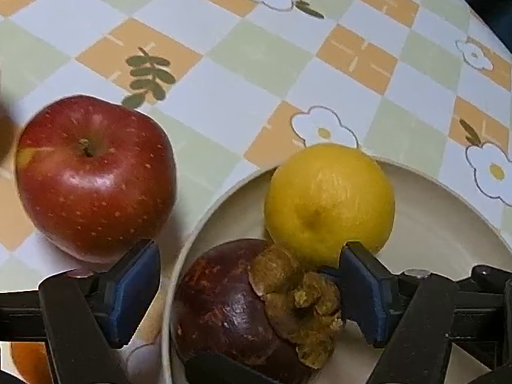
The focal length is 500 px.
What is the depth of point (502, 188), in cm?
30.6
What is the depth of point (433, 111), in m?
0.333
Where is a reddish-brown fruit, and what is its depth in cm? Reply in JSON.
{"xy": [93, 162], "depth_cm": 16.0}
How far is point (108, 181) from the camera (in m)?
0.158
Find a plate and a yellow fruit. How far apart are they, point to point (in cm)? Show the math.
Plate: at (438, 234), depth ≈ 24.6 cm
Yellow fruit: at (331, 195), depth ≈ 18.3 cm
Gap across the image ≈ 7.6 cm
Depth gap = 24.6 - 18.3 = 6.3 cm
Straight-line distance = sqrt(gap across the image^2 + depth gap^2) = sqrt(7.6^2 + 6.3^2) = 9.9 cm
